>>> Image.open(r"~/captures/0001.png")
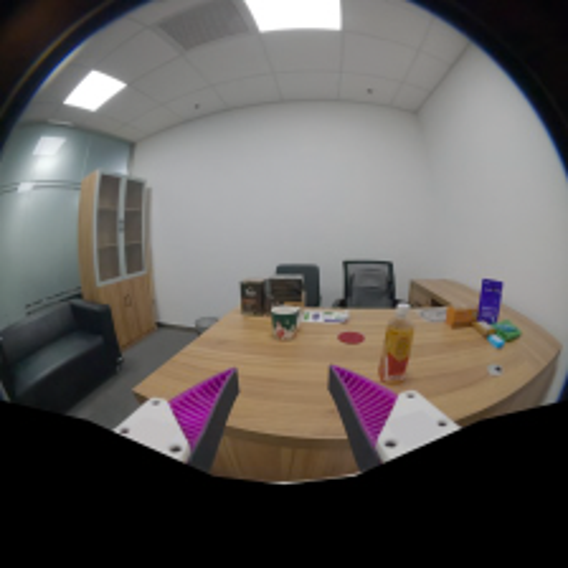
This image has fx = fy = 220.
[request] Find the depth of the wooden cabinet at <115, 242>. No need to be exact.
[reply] 5 ft
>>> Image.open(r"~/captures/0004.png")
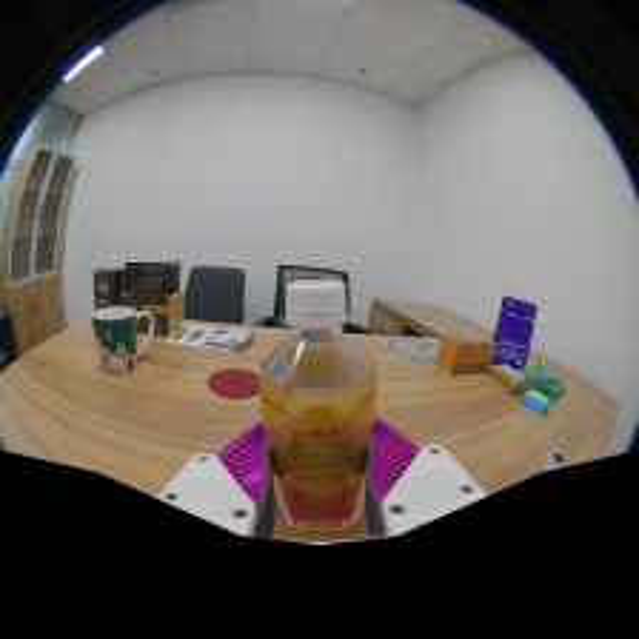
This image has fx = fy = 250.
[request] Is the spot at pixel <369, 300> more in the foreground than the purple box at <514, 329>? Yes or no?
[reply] no
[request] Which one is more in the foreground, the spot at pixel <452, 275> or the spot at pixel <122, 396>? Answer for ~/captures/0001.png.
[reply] the spot at pixel <122, 396>
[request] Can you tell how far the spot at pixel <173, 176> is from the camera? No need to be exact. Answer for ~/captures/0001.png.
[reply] 7 ft
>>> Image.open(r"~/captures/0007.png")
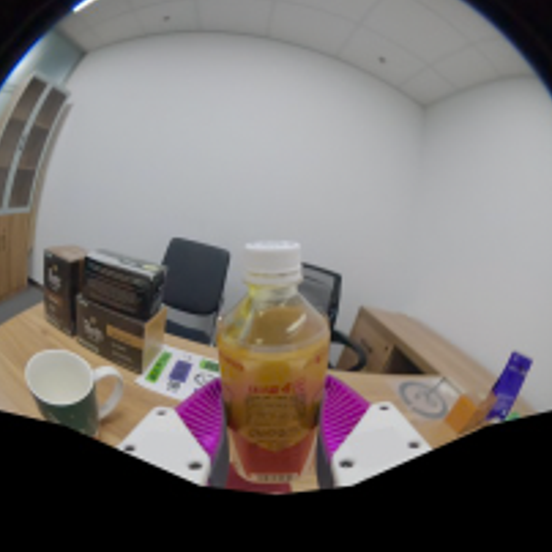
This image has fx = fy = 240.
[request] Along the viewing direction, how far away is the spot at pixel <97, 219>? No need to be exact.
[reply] 4 ft
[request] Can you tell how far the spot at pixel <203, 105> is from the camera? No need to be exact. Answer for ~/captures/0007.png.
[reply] 4 ft
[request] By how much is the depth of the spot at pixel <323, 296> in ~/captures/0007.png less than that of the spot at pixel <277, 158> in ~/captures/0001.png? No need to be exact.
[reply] 2 ft
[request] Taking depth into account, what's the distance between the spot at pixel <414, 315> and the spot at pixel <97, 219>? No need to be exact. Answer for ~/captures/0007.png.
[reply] 8 ft
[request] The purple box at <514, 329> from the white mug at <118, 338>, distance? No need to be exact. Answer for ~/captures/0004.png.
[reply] 3 ft
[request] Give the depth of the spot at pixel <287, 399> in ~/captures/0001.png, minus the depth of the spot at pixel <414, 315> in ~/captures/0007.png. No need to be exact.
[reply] -3 ft
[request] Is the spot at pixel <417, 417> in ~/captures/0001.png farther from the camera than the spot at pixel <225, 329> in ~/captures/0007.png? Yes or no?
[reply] no
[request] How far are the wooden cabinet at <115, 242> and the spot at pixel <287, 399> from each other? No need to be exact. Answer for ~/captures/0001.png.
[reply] 7 ft
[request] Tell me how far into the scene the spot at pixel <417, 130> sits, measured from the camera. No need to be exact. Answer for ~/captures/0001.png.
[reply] 5 ft
